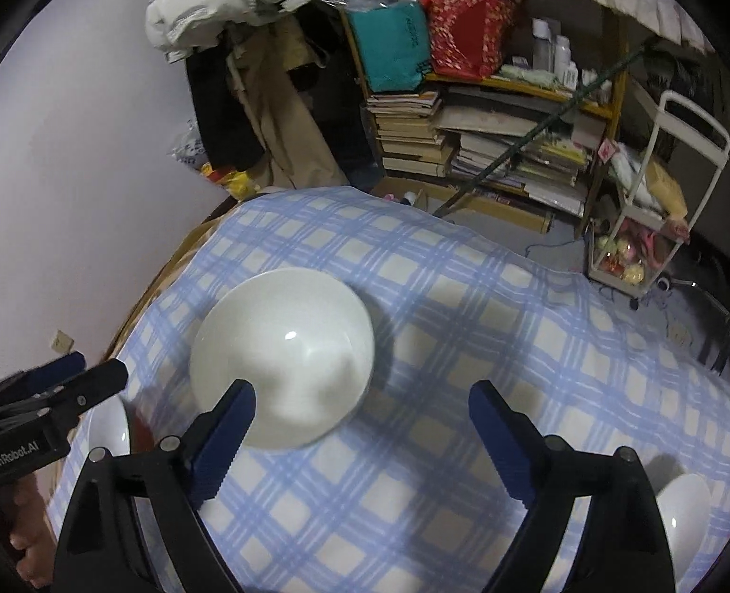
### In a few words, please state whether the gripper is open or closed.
The gripper is open.

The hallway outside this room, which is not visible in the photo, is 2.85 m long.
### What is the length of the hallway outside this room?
The hallway is 2.85 m long.

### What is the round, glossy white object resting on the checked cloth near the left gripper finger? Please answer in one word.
Bowl

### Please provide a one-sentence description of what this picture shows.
A black two-fingered gripper is positioned above a table covered with a blue and white checked cloth, on which white dishware rests, with clothing, a cluttered shelf and a small white cart in the background.

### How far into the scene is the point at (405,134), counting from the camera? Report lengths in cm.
74.2

